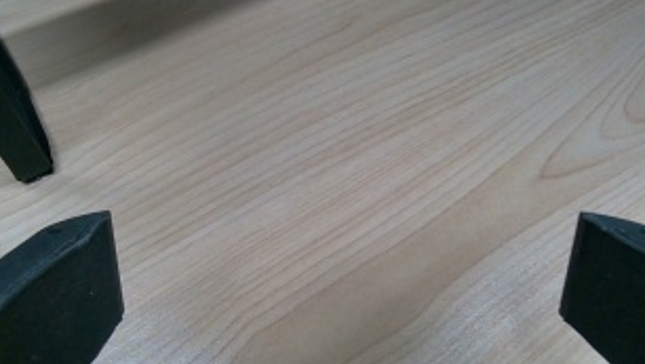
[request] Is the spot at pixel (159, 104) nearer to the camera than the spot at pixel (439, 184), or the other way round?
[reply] That would be the spot at pixel (439, 184).
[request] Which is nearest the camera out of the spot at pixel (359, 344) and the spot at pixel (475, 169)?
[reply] Pretty sure it's the spot at pixel (359, 344).
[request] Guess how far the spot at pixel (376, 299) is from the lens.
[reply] That's 12.2 centimeters.
